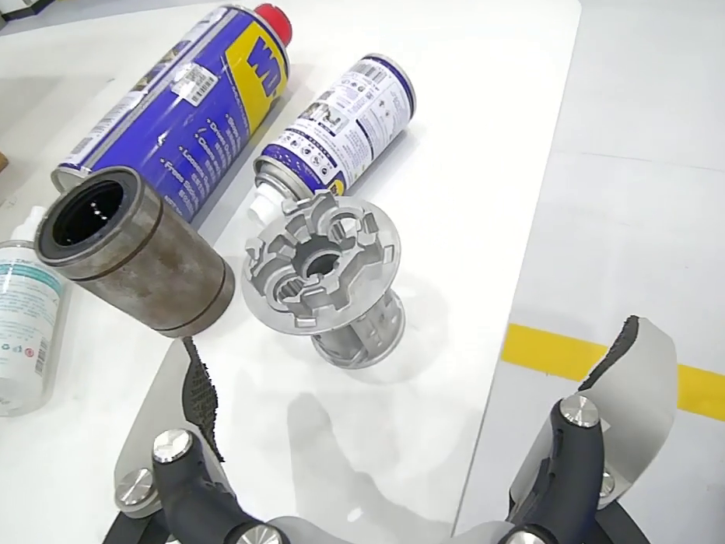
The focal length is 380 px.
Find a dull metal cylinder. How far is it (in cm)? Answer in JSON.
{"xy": [135, 261], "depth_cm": 15.3}
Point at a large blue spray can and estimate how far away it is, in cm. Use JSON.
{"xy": [187, 122], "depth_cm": 20.4}
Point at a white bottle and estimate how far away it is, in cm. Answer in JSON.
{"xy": [5, 323], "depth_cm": 19.1}
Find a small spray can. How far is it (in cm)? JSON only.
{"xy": [342, 128], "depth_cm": 19.0}
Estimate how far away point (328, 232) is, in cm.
14.3
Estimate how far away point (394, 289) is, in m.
0.185
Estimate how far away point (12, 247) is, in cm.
21.3
